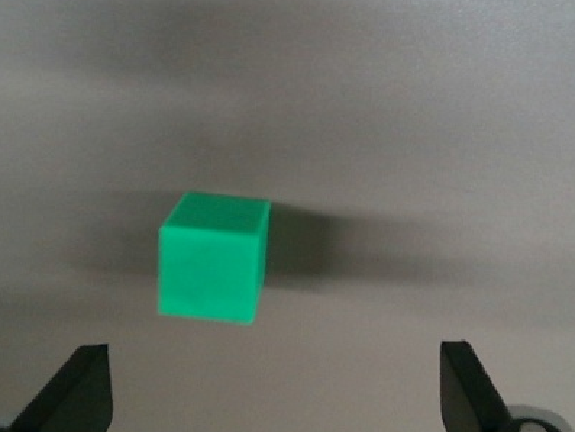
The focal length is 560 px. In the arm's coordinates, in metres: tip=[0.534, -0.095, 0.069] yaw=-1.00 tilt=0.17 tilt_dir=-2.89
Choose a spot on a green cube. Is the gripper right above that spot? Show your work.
Green cube: pixel (215, 257)
Going straight down, the gripper lands at: (294, 247)
Offset right in the image: about -0.025 m
Offset up in the image: about 0.013 m
Image right, in the arm's axes = (cos(yaw), sin(yaw)) = (cos(-1.00), sin(-1.00)) = (0.540, -0.841)
Image up, in the arm's axes = (-sin(yaw), cos(yaw)) = (0.841, 0.540)
Move = offset right * image right + offset up * image up = -0.025 * (0.540, -0.841) + 0.013 * (0.841, 0.540) = (-0.003, 0.028) m
Target = tip + move = (0.534, -0.095) + (-0.003, 0.028) = (0.531, -0.067) m
Length of the move = sqrt((-0.003)^2 + 0.028^2) = 0.028 m
Lined up (within 0.02 m)? 0.028 >= 0.02, so no
